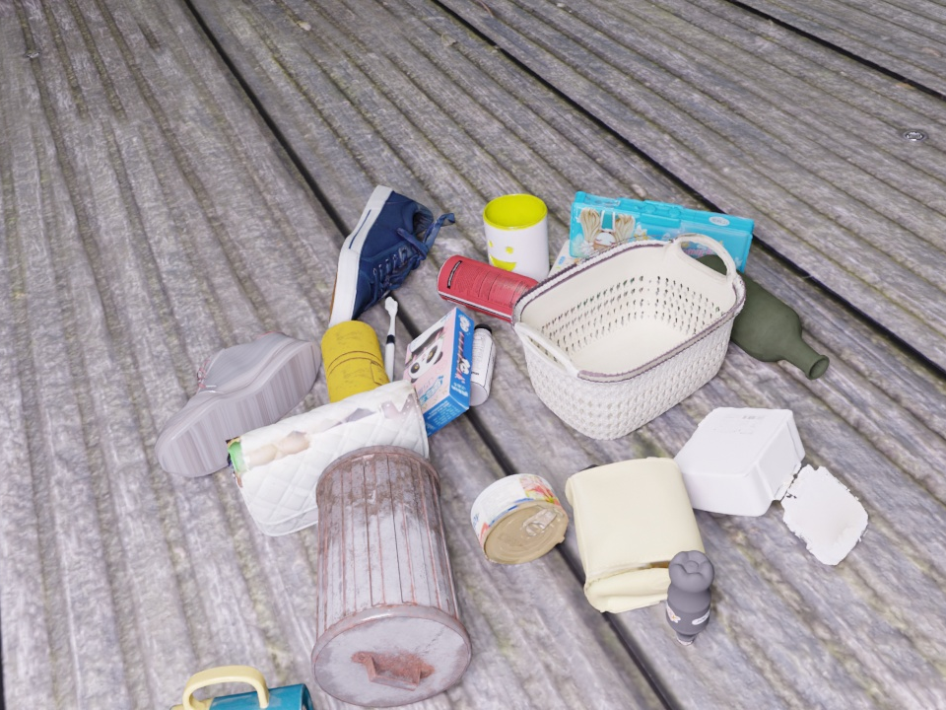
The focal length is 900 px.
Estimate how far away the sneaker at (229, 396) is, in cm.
103.1
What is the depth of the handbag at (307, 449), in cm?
90.8
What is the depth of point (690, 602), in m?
0.740
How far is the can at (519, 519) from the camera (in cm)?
85.8
